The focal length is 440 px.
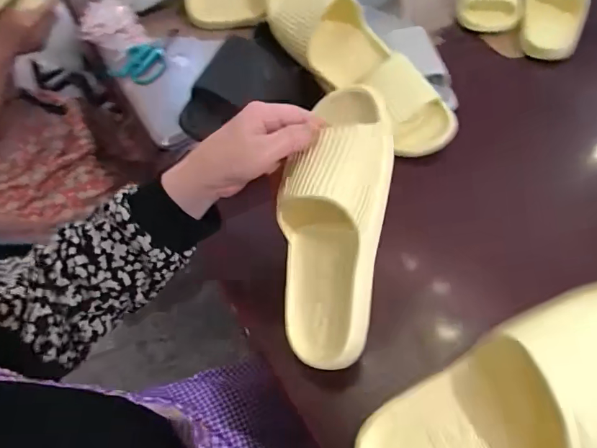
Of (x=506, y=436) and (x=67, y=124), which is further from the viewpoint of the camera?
(x=67, y=124)

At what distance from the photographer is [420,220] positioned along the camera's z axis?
1159 mm

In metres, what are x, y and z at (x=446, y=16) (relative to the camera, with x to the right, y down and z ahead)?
(0.350, -0.490, 1.016)

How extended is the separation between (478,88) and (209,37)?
546mm

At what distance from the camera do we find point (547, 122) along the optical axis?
3.020 ft

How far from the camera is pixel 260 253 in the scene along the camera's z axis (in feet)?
1.804

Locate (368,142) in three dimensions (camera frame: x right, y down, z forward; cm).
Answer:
(6.0, -6.9, 37.2)

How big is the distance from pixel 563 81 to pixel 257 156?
77.0cm

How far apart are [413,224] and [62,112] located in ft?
2.935

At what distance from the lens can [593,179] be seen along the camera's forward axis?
981 millimetres

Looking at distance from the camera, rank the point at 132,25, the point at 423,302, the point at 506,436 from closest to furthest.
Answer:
1. the point at 506,436
2. the point at 132,25
3. the point at 423,302

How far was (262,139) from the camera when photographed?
371 millimetres

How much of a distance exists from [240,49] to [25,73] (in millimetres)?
1289

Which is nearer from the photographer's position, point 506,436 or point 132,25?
point 506,436

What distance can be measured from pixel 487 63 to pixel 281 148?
63.8 cm

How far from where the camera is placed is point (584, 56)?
2.626 feet

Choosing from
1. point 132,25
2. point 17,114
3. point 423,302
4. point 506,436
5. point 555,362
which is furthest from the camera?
point 423,302

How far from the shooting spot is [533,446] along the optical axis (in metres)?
0.323

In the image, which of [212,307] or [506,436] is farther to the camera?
[212,307]

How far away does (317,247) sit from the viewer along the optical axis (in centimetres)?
41.8

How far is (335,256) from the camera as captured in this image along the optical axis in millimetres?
406

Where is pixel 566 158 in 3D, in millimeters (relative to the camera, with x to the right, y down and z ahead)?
(613, -149, 968)

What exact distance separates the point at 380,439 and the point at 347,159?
0.226 meters
